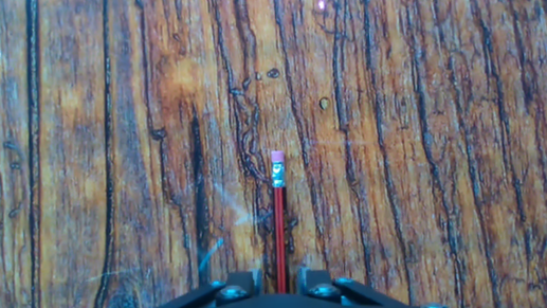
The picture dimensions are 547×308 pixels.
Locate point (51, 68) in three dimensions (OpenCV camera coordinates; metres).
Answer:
(-0.127, -0.049, 0.279)

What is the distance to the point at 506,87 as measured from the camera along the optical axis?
0.259 meters

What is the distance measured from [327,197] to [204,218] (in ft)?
0.230

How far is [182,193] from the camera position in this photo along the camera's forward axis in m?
0.272

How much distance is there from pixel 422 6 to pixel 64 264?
24.8cm

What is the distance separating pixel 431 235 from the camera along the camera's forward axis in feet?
0.854

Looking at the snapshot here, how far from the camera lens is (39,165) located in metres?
0.279

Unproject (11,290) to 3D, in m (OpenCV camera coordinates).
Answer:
(-0.149, 0.078, 0.280)

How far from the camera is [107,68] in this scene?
0.276m

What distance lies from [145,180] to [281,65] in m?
0.101

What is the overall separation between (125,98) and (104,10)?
53mm

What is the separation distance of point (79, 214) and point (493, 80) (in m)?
0.242

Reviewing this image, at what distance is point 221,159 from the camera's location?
271mm

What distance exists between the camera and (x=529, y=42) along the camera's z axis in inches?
10.14

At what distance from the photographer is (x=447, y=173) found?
260mm

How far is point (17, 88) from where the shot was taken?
0.281 m

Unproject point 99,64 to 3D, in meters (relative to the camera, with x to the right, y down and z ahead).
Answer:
(-0.099, -0.051, 0.277)
